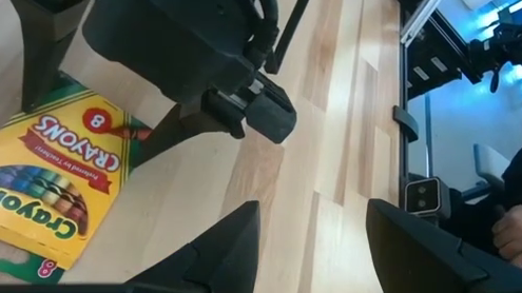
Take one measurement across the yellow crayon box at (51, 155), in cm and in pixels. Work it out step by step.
Real span ≈ 9.7 cm
Edges: (2, 239), (90, 91)
Apparent span = sqrt((90 - 2)^2 + (239 - 91)^2) = 172 px
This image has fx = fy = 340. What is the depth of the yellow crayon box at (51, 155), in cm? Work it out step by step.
Distance = focal length * real span / apparent span = 340 * 9.7 / 172 = 19.2 cm
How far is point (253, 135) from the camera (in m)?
0.311
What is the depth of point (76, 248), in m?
0.188
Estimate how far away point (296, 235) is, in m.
0.306
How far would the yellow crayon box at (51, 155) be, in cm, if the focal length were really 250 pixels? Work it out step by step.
Distance = focal length * real span / apparent span = 250 * 9.7 / 172 = 14.1 cm
